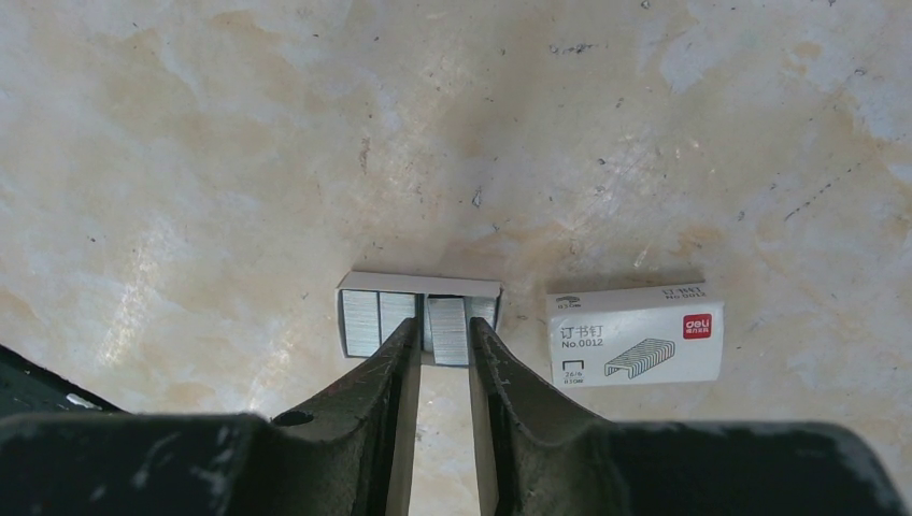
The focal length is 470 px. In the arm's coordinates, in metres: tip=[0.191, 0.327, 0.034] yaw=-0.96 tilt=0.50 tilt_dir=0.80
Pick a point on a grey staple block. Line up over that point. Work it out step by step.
Grey staple block: at (359, 301)
Where the gripper would land: (446, 316)
Error right in the image ≈ -0.029 m
Error up in the image ≈ 0.004 m
Image right, in the arm's axes = (cos(yaw), sin(yaw)) = (cos(-0.96), sin(-0.96)) = (0.574, -0.819)
Image up, in the arm's axes = (-sin(yaw), cos(yaw)) = (0.819, 0.574)
Move = error right × image right + error up × image up = -0.029 × (0.574, -0.819) + 0.004 × (0.819, 0.574) = (-0.013, 0.026) m
Target = tip + move = (0.191, 0.327) + (-0.013, 0.026) = (0.178, 0.353) m
Length of the move = √((-0.013)² + 0.026²) = 0.029 m
Lined up before moving (within 0.02 m)? 0.029 ≥ 0.02, so no
